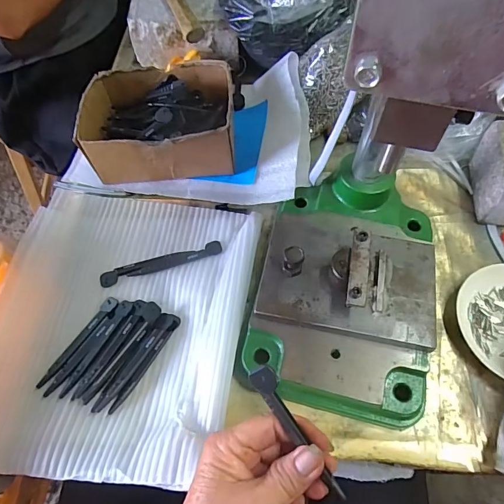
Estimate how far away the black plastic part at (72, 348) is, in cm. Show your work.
Edges: (113, 298), (38, 388)
Physical size: about 11.0 cm
Apparent size = sqrt((113 - 38)^2 + (388 - 298)^2) = 117 px
Focal length: about 390 px
Distance from the camera = focal length * physical size / apparent size = 390 * 11.0 / 117 = 36.7 cm
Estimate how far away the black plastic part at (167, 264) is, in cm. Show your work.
Edges: (100, 281), (221, 244)
Physical size: about 13.2 cm
Apparent size = sqrt((221 - 100)^2 + (281 - 244)^2) = 127 px
Distance from the camera = focal length * physical size / apparent size = 390 * 13.2 / 127 = 40.5 cm
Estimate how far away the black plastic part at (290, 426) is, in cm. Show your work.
Edges: (256, 369), (345, 498)
Physical size: about 9.8 cm
Apparent size = sqrt((345 - 256)^2 + (498 - 369)^2) = 157 px
Distance from the camera = focal length * physical size / apparent size = 390 * 9.8 / 157 = 24.3 cm
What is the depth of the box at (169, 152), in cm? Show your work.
Edges: (74, 125), (232, 125)
Physical size: about 18.1 cm
Apparent size = 232 - 74 = 158 px
Distance from the camera = focal length * physical size / apparent size = 390 * 18.1 / 158 = 44.7 cm
